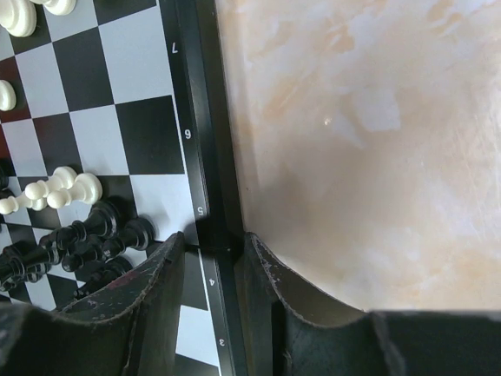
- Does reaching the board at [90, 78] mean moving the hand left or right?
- Looks like left.
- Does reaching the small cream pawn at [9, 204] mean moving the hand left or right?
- Looks like left.
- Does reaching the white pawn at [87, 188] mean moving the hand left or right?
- Looks like left.
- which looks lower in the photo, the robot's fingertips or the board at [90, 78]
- In the photo, the robot's fingertips appear lower than the board at [90, 78].
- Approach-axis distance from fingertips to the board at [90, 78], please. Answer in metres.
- About 0.058 metres.
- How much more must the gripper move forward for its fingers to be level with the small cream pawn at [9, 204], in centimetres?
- About 3.2 centimetres.
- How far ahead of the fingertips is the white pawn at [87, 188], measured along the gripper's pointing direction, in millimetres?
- That'd be 28 millimetres.
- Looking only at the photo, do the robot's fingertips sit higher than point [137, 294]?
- Yes.
